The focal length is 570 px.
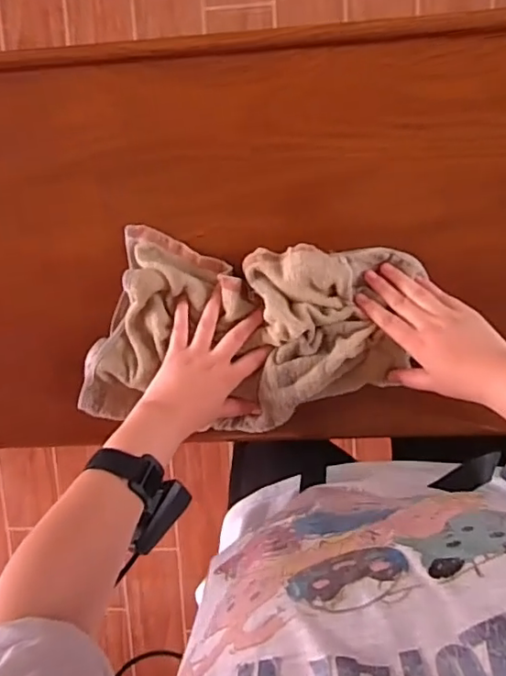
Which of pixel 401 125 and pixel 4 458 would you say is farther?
pixel 4 458

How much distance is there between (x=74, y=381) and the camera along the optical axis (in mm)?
627

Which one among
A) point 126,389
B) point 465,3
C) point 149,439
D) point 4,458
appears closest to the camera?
point 149,439

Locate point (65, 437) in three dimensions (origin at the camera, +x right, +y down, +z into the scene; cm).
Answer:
(-20.5, 10.8, 62.5)

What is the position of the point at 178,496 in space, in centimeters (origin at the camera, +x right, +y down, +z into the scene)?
(-7.0, 14.8, 53.5)

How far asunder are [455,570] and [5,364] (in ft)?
1.666

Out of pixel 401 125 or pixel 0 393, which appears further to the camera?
pixel 0 393

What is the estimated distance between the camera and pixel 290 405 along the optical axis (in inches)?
22.05

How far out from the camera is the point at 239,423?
1.969 ft

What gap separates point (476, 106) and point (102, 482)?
477 millimetres

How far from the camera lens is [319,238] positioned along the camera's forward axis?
574 mm

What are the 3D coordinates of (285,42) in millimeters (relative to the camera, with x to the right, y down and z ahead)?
(30, -272, 525)

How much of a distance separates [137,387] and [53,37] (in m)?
0.988

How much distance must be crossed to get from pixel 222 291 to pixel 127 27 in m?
0.915

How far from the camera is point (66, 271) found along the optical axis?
622 millimetres

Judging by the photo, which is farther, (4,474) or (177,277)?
(4,474)

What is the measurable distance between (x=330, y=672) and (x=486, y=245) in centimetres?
47.6

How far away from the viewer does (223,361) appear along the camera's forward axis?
565mm

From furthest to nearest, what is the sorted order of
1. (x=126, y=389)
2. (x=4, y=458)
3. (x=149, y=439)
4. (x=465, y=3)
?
(x=4, y=458) > (x=465, y=3) > (x=126, y=389) > (x=149, y=439)

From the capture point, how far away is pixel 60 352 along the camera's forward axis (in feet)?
2.053

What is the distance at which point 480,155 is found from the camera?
562mm

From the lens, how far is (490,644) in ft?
0.738

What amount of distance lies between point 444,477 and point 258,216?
0.298 m
